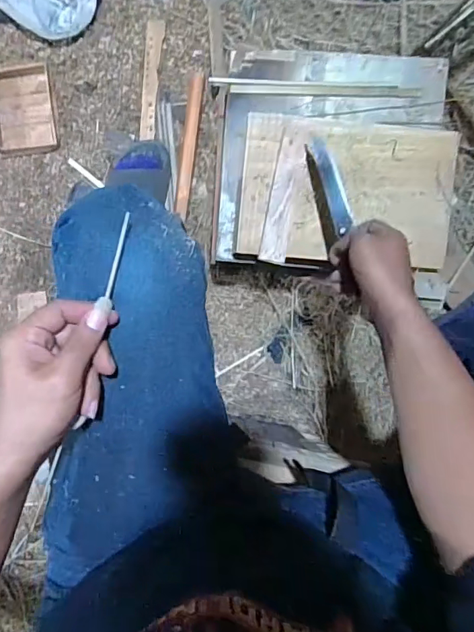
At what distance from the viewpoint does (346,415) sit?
3.057 ft

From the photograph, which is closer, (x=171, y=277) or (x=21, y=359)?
(x=21, y=359)

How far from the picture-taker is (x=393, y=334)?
492mm

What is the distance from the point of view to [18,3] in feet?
2.527

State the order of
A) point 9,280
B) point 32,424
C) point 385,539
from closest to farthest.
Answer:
point 32,424
point 385,539
point 9,280

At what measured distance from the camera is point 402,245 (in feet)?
1.776

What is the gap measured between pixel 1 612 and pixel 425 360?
906mm

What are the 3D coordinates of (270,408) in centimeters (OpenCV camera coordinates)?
(5.0, 16.1, 88.3)

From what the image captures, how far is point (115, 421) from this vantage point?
1.311 feet

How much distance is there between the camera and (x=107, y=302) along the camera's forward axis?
13.88 inches

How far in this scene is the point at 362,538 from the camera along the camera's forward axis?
1.669ft

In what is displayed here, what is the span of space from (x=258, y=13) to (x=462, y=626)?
902 mm

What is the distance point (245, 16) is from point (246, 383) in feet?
2.203

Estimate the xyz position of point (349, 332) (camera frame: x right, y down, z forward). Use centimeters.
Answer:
(18.7, 2.3, 88.5)

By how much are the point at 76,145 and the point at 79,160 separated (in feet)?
0.102

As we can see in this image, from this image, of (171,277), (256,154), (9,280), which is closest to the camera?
(171,277)

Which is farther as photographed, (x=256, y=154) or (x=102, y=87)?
(x=102, y=87)

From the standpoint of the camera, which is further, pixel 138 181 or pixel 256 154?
pixel 138 181

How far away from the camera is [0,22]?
780mm

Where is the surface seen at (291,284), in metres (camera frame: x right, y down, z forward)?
(0.089, -0.063, 0.876)

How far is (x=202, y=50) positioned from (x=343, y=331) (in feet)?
1.909

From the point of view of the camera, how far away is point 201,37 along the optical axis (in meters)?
0.843

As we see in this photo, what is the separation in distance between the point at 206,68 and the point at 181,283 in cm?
63.7
